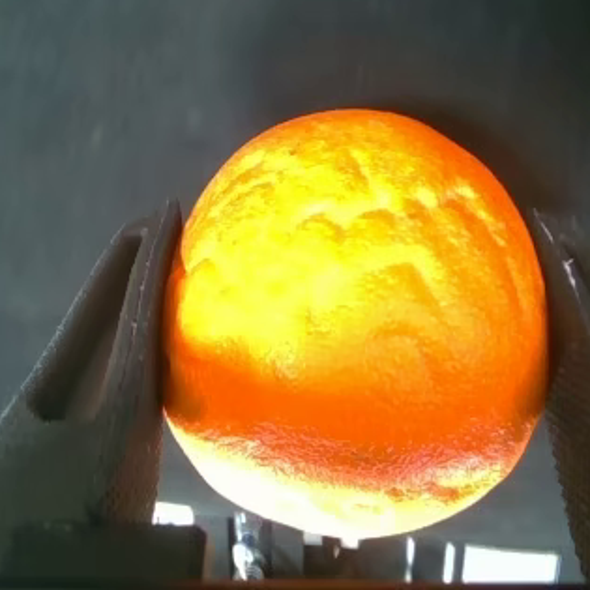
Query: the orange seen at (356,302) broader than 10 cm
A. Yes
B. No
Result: B.
